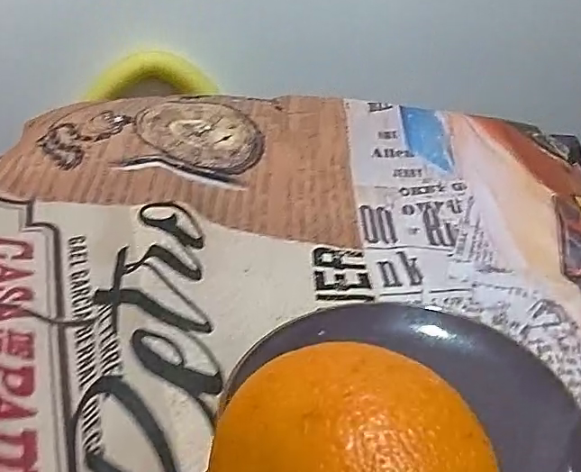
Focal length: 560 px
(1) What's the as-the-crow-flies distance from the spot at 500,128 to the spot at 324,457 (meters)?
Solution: roughly 0.626 meters
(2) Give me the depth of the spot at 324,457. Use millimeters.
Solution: roughly 78 millimeters
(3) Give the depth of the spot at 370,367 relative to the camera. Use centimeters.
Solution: roughly 9.3 centimeters
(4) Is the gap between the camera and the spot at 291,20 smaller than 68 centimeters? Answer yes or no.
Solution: no
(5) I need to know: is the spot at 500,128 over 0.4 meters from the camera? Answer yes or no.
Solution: yes
